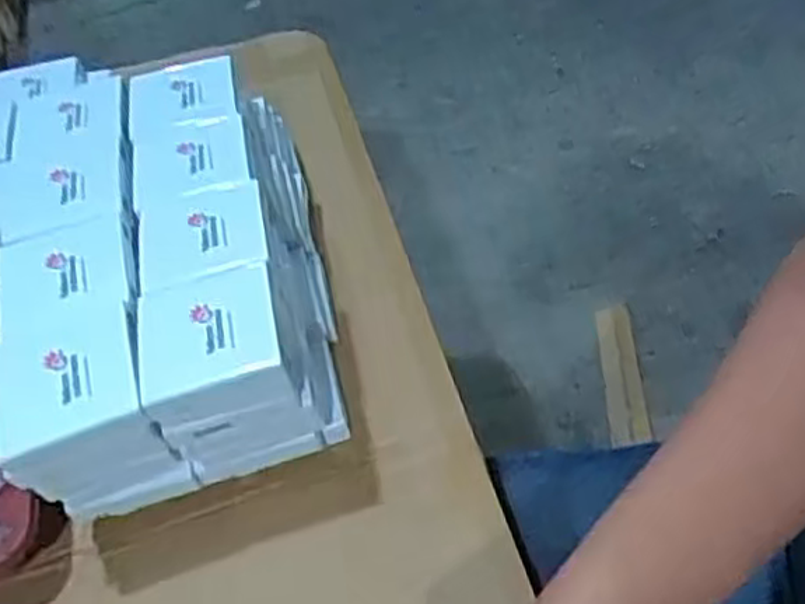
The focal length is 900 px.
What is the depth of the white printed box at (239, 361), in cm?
58.5
